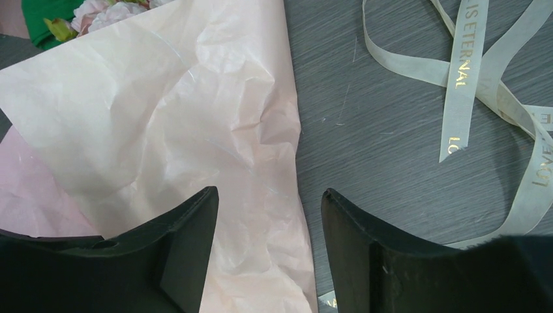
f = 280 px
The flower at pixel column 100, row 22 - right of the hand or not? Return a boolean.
false
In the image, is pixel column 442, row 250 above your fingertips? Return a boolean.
false
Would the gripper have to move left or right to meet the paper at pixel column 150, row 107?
left
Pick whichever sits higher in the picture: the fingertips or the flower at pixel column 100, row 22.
the flower at pixel column 100, row 22
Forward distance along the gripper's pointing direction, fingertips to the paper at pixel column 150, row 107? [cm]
around 11.9 centimetres
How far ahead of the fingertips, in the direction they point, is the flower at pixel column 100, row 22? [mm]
around 177 millimetres
